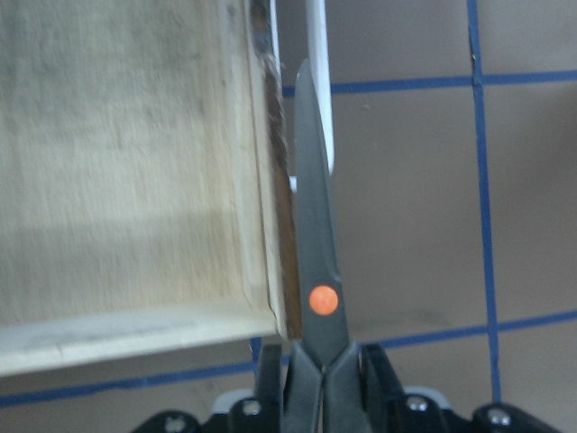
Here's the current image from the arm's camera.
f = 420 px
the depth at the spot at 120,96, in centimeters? 24.6 cm
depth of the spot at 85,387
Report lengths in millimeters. 375 mm
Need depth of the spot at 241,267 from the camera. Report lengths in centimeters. 27.0 cm
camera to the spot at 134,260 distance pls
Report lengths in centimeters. 25.5 cm
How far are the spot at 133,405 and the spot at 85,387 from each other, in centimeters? 4.6 cm
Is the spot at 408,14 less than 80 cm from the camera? Yes
